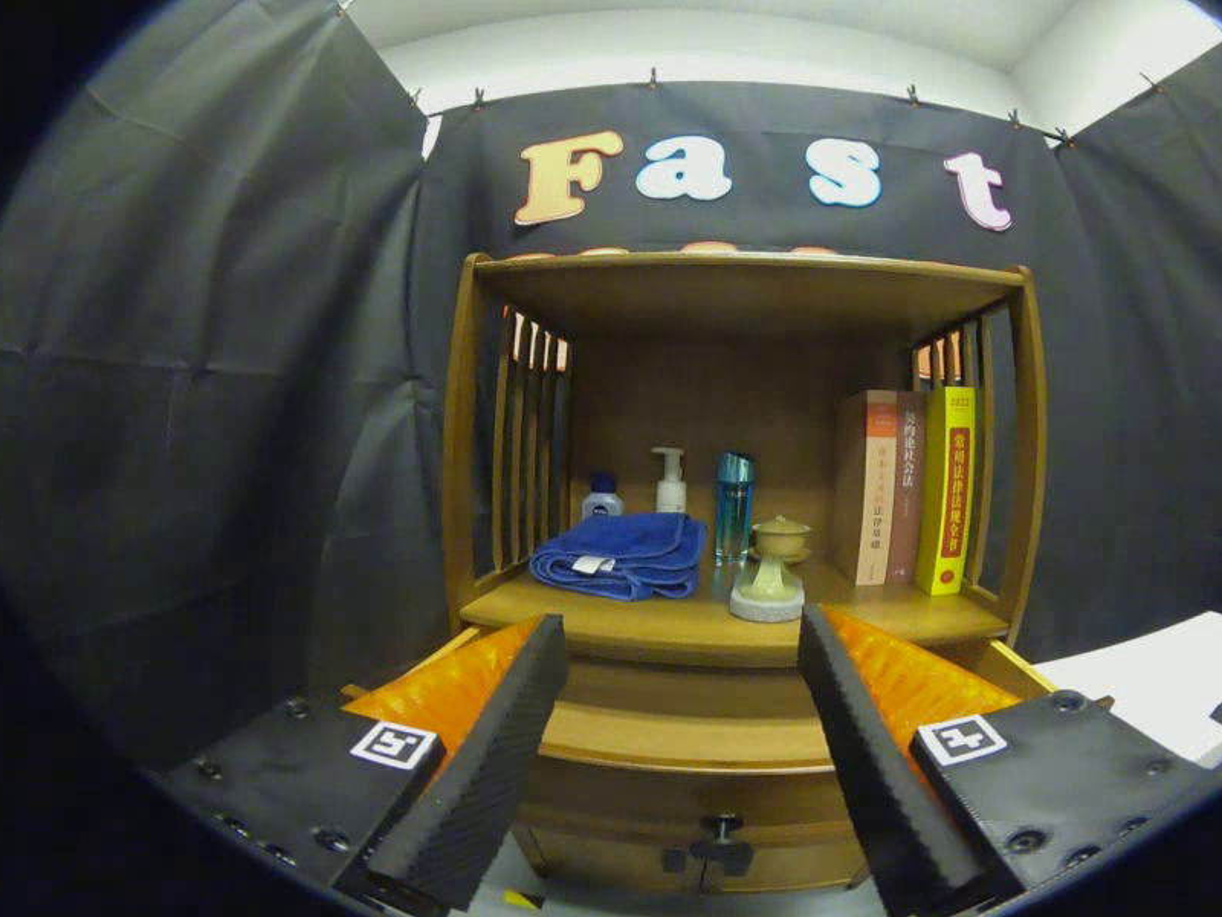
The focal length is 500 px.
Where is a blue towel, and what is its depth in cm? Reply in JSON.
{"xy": [653, 543], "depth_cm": 57.9}
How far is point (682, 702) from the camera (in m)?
0.441
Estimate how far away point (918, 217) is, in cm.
112.8
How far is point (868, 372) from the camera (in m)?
0.785
